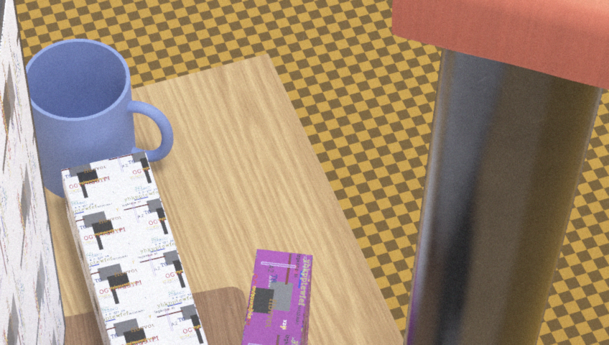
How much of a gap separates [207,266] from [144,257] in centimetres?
9.1

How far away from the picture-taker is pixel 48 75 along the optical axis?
1.408 meters

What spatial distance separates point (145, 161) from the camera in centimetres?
136.7

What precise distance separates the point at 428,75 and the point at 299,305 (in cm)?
160.2

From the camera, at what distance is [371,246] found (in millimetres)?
2525

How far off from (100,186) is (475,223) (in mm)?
602

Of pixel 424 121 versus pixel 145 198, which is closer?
pixel 145 198

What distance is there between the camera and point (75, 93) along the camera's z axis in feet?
4.733

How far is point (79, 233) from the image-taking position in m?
1.323

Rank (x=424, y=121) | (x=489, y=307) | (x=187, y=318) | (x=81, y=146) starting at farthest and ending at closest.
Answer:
(x=424, y=121) > (x=81, y=146) > (x=187, y=318) > (x=489, y=307)

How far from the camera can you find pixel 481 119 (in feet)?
2.428

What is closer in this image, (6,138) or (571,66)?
(571,66)

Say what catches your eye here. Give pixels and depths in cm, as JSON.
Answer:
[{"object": "mug", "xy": [85, 93], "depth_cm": 144.3}]

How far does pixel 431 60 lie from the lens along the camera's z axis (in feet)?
9.025

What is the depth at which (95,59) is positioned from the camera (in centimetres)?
140.6

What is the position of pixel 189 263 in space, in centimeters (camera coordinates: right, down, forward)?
(-9.4, 7.4, 139.2)

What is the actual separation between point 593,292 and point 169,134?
1.241 metres

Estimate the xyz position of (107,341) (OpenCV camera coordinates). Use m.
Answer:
(-0.150, 0.129, 1.292)
